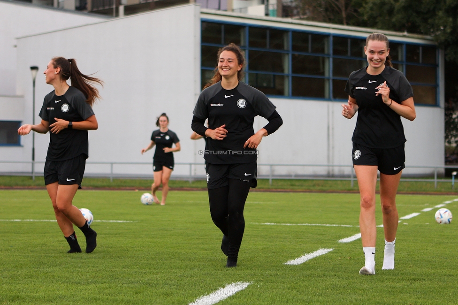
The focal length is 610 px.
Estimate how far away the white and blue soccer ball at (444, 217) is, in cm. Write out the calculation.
Endpoints: (434, 216), (452, 216)
True size ~ 31.6 cm
Size in the image = 452 - 434 = 18 px
Depth = focal length * true size / size in the image = 610 * 31.6 / 18 = 1070.9 cm
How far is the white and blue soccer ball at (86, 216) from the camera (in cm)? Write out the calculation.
Endpoints: (80, 208), (90, 224)
True size ~ 30.3 cm
Size in the image = sqrt((90 - 80)**2 + (224 - 208)**2) = 19 px
Depth = focal length * true size / size in the image = 610 * 30.3 / 19 = 972.8 cm
